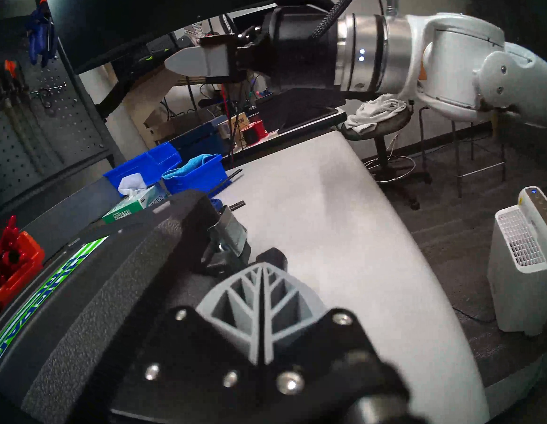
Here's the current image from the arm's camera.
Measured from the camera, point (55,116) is 46.6cm away.
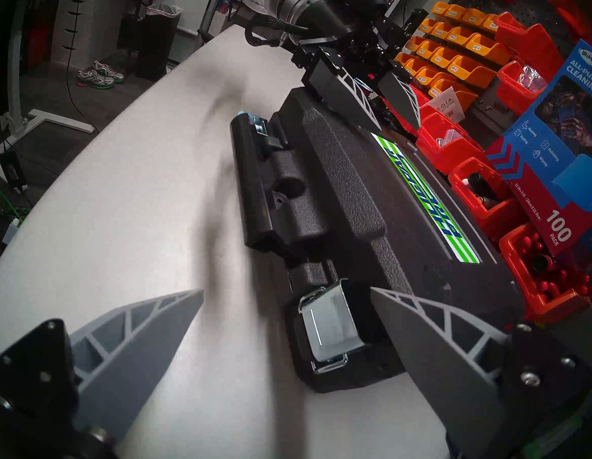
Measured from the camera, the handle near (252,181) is 15.9cm away.
